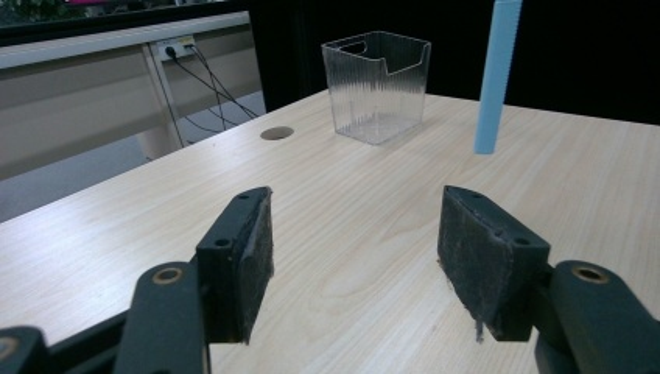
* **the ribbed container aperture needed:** 0.12 metres
